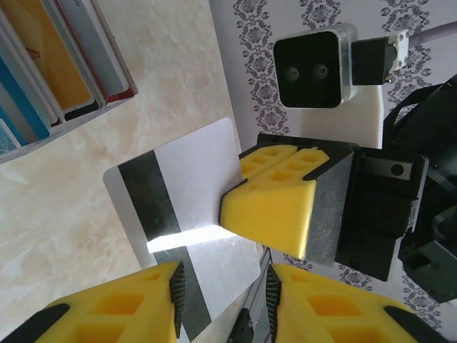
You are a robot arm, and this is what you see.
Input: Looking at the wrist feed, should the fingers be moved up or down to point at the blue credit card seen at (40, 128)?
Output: up
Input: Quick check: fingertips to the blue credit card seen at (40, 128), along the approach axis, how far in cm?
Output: 9.6
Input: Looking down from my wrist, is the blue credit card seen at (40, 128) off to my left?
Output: yes
